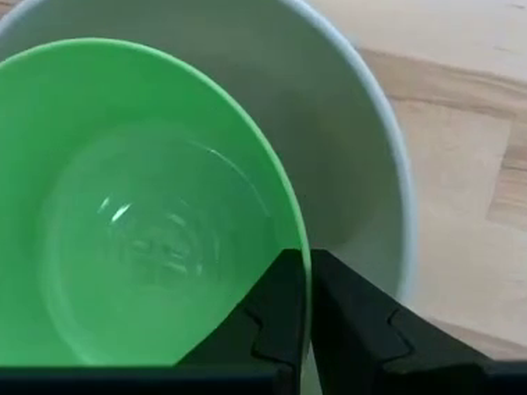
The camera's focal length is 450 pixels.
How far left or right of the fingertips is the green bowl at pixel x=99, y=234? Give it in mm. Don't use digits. left by sixty-five millimetres
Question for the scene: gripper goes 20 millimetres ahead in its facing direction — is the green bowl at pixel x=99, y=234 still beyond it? yes
